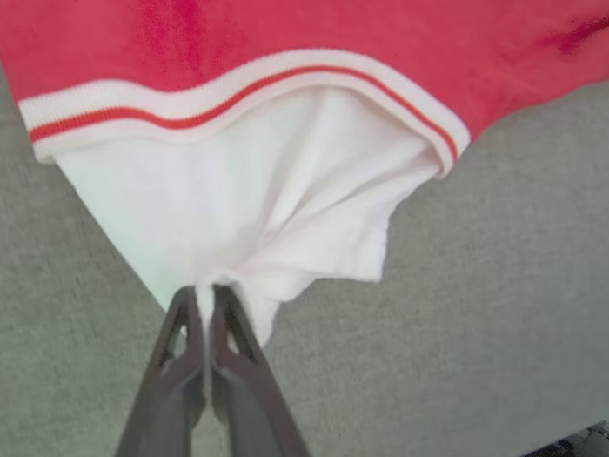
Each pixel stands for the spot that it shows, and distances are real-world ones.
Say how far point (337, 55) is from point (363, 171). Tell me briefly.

The distance separating point (337, 55) and point (363, 171) is roughly 3.9 centimetres.

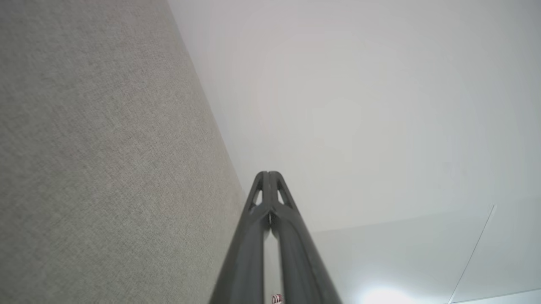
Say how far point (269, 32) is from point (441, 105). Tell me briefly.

The distance separating point (269, 32) and point (441, 105) is roughly 47.5 centimetres.

